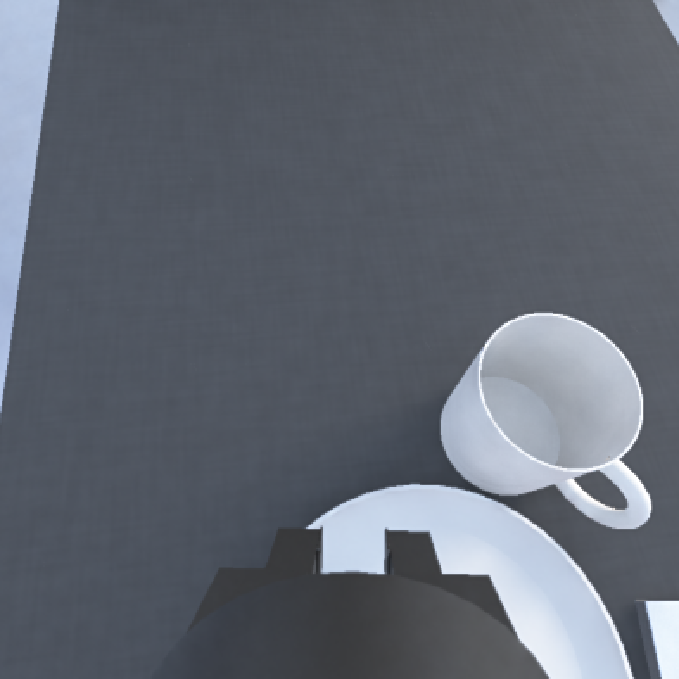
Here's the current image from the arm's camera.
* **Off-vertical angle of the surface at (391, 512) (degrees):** 69
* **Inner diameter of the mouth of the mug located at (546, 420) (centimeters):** 8.3
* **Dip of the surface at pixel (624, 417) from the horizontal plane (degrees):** 89
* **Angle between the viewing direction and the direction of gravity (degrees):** 27
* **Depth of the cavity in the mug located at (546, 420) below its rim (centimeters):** 8.0
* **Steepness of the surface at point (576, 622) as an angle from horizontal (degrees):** 18
